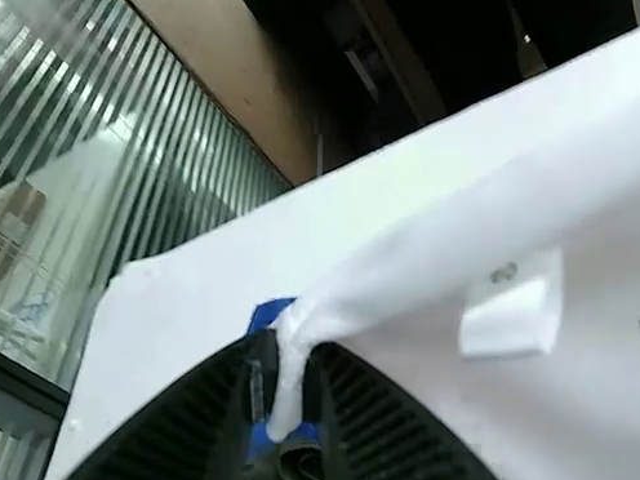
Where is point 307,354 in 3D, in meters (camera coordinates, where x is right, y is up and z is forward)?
(-0.003, -0.025, 0.128)

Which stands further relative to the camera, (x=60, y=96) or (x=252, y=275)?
(x=60, y=96)

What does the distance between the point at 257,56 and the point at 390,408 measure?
1.635 metres

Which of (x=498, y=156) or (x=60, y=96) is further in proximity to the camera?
(x=60, y=96)

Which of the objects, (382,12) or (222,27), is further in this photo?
(222,27)

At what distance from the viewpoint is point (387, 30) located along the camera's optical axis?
4.206 feet

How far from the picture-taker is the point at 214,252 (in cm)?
68.4

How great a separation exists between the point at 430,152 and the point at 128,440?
20.52 inches

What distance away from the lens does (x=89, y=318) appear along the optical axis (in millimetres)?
884

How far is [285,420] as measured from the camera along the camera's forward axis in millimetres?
128

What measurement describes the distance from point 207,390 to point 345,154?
5.744 ft

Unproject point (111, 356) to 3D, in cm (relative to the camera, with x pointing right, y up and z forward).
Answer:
(-24.0, -13.5, 66.7)

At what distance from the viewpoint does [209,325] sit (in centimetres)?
60.1

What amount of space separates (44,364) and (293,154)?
920 mm

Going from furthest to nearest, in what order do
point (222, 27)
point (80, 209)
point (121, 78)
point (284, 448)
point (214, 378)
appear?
1. point (222, 27)
2. point (121, 78)
3. point (80, 209)
4. point (284, 448)
5. point (214, 378)

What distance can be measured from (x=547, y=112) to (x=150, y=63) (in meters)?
0.988

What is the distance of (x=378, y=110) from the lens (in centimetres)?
205.2

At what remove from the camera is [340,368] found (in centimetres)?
11.7

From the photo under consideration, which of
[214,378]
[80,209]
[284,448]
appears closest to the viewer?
[214,378]

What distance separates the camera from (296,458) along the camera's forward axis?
354 mm

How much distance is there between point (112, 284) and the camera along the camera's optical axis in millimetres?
775

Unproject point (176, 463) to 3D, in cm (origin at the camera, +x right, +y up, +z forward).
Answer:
(-2.2, -3.4, 8.8)

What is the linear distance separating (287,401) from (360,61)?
6.822ft
